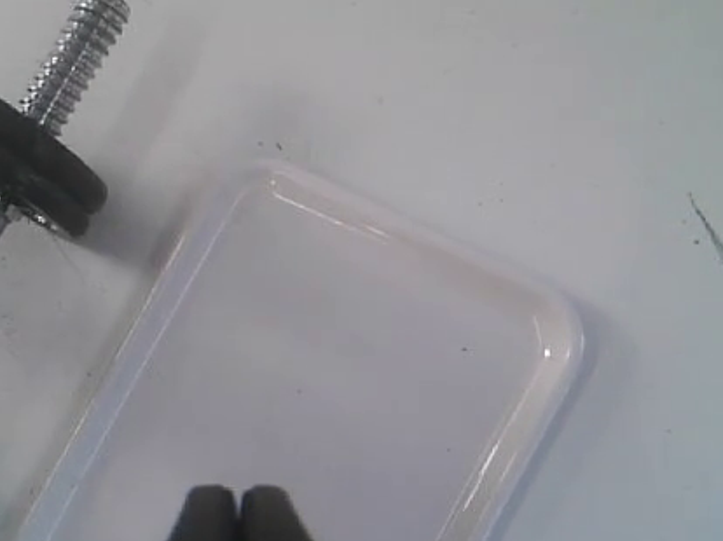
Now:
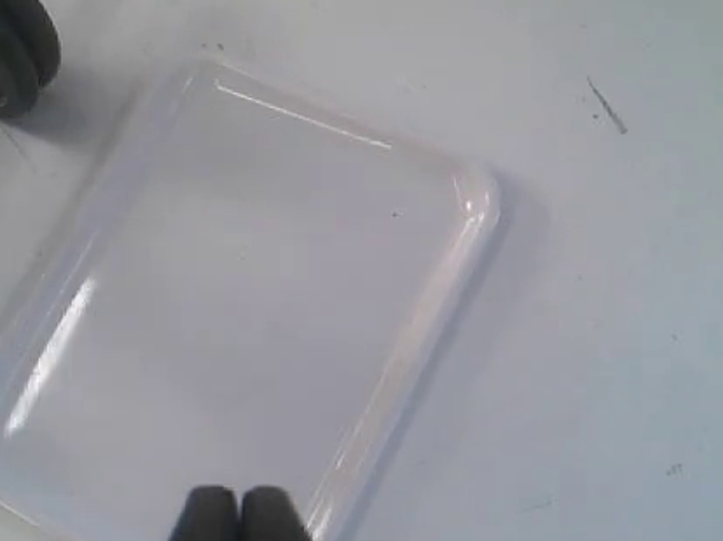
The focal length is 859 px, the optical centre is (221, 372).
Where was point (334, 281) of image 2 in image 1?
[396, 423]
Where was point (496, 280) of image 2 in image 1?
[574, 430]
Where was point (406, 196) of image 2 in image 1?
[477, 328]
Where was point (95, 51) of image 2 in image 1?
[148, 148]
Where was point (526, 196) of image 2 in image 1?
[612, 333]
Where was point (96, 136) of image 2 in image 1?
[149, 247]
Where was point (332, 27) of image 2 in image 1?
[403, 123]
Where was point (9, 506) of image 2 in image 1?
out of view
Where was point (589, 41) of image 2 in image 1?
[694, 147]
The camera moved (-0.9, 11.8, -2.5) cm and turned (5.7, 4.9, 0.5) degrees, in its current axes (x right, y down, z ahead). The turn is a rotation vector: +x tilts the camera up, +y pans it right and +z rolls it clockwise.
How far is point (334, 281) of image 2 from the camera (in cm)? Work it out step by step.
Same point in image 1: (396, 423)
Lens distortion: small
Corrected for the turn = (396, 423) rotated by (-5.7, -4.9, -0.5) degrees = (323, 507)
Parallax in y = 507 - 281 = 226 px
Pixels from centre = 507 - 372 = 135 px
Depth = (focal length * move down - pixels from centre * move ahead) / parallax = (859 * 11.8 - 135 * (-2.5)) / 226 = (10136.2 - (-337.5)) / 226 = 10473.7 / 226 = 46.3 cm
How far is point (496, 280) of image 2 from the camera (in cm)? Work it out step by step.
Same point in image 1: (574, 430)
Lens distortion: small
Corrected for the turn = (574, 430) rotated by (-5.7, -4.9, -0.5) degrees = (495, 511)
Parallax in y = 511 - 280 = 231 px
Pixels from centre = 511 - 372 = 139 px
Depth = (focal length * move down - pixels from centre * move ahead) / parallax = (859 * 11.8 - 139 * (-2.5)) / 231 = (10136.2 - (-347.5)) / 231 = 10483.7 / 231 = 45.4 cm
